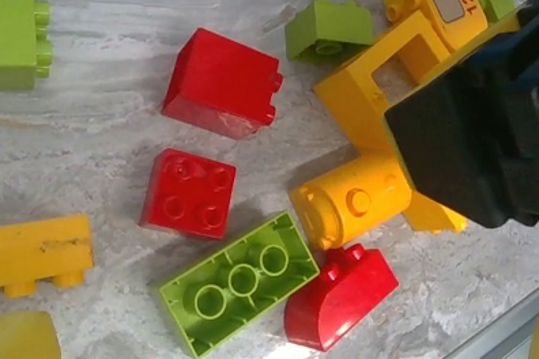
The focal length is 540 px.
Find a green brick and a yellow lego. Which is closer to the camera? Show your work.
Green brick: at (217, 297), depth ≈ 21.2 cm
Yellow lego: at (21, 254), depth ≈ 17.4 cm
Compare the depths: 17.4 < 21.2
Closer: yellow lego
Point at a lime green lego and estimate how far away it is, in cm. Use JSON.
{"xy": [14, 50], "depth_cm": 18.6}
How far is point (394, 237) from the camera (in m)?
0.280
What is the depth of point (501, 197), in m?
0.180
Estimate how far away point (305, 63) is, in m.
0.278
